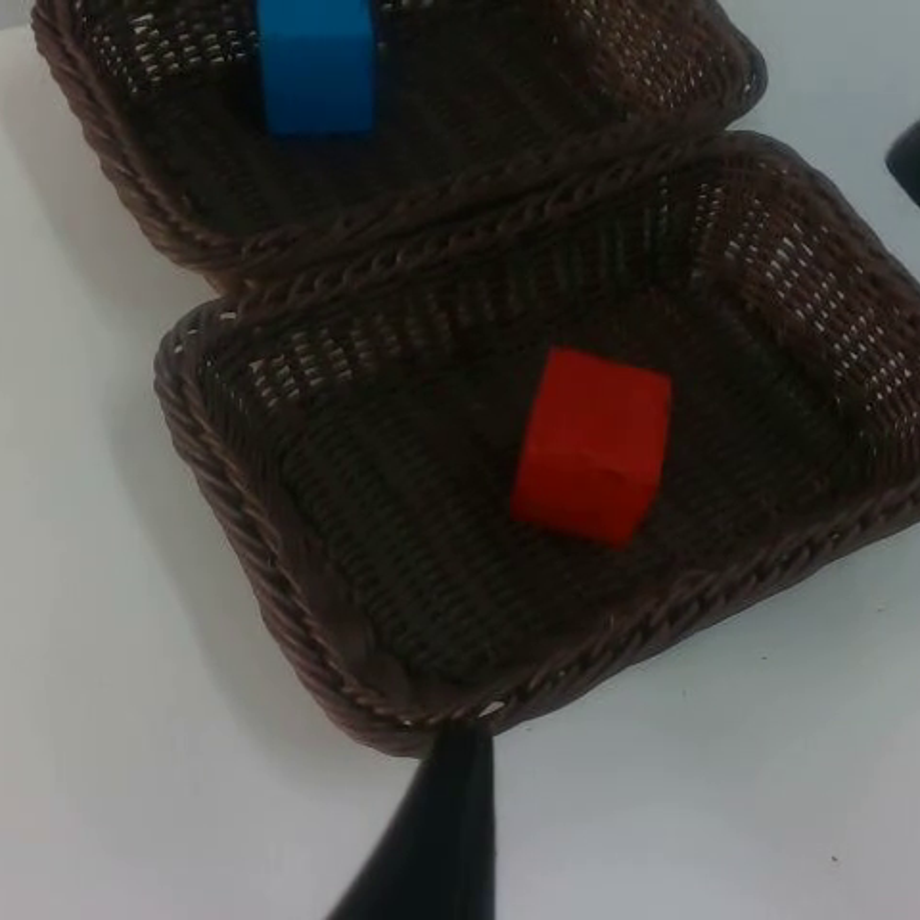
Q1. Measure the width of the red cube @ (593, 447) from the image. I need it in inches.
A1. ~2.0 inches

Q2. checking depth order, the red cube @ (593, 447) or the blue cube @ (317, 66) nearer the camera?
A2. the red cube

